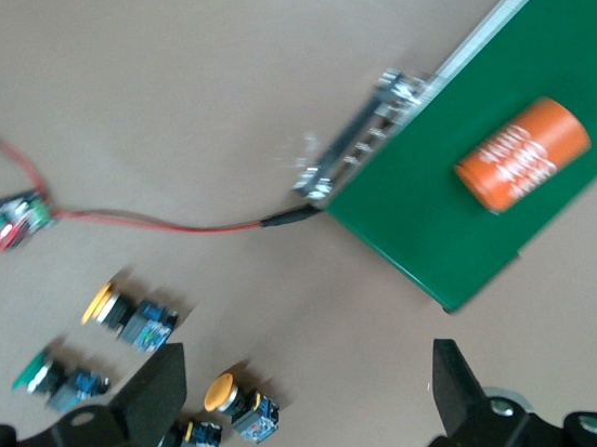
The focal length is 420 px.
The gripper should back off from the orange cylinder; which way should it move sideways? left
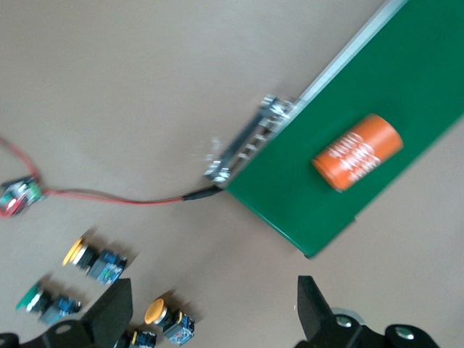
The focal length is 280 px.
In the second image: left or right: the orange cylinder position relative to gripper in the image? right
